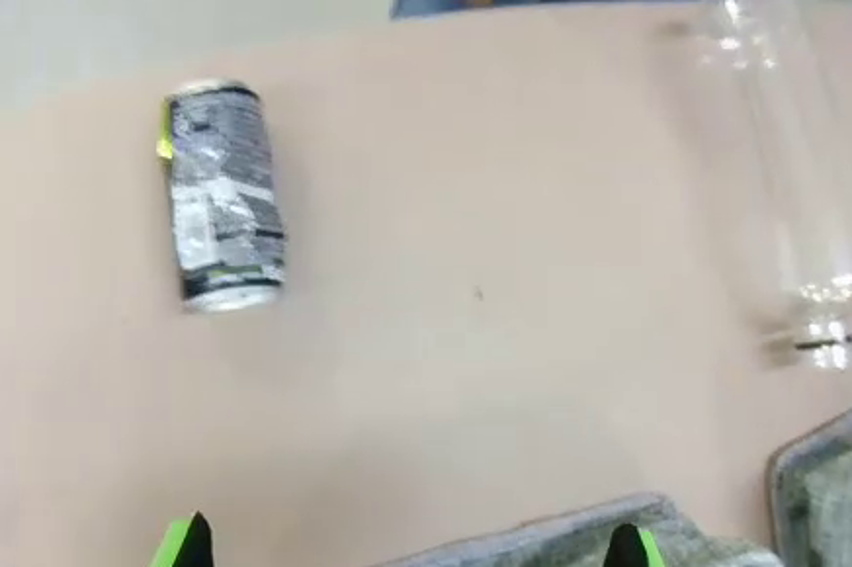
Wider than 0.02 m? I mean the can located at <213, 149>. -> Yes.
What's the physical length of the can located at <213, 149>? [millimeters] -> About 117 mm.
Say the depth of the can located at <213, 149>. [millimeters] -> About 332 mm.
